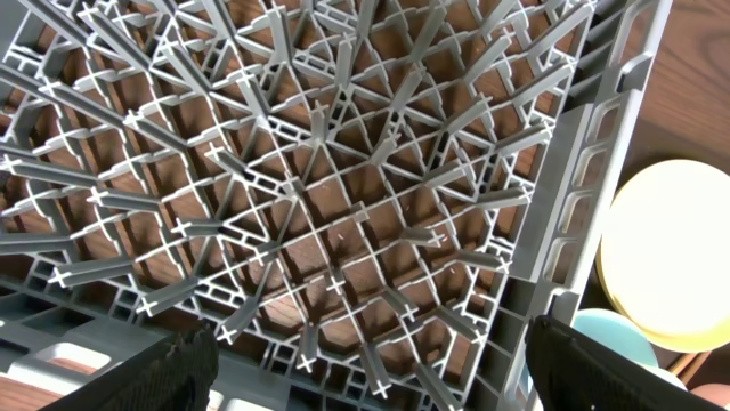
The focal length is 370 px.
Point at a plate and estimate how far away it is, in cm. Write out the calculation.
Location: (674, 251)
Edge pixels: (662, 161), (662, 347)
Size in the image = 347 − 161 = 186 px
True size ≈ 18.3 cm
Depth = focal length × true size ÷ size in the image = 370 × 18.3 ÷ 186 = 36.4 cm
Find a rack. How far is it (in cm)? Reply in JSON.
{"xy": [342, 206], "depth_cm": 33.9}
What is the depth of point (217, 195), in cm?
32.6
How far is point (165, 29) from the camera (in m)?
0.318
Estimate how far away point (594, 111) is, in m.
0.314
